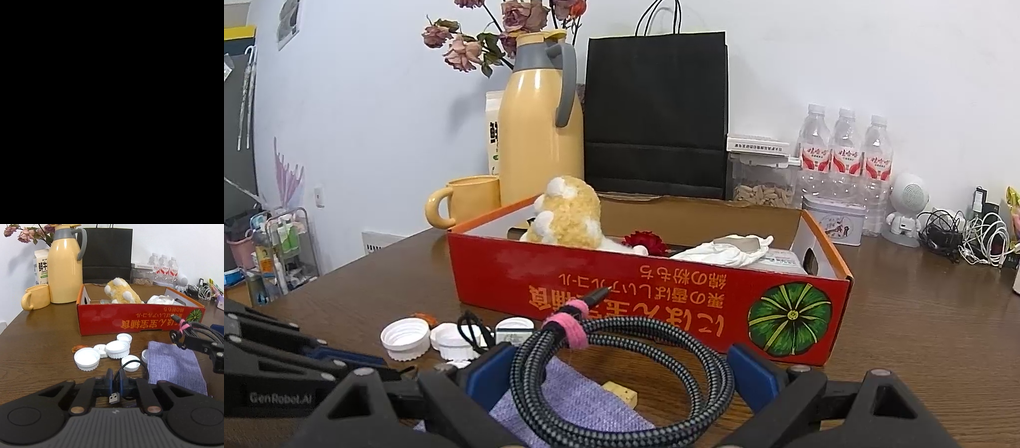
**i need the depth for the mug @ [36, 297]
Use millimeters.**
Approximately 403 mm.

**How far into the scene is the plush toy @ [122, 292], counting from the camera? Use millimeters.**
Approximately 259 mm.

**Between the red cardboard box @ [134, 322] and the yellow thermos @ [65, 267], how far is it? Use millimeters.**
Approximately 323 mm.

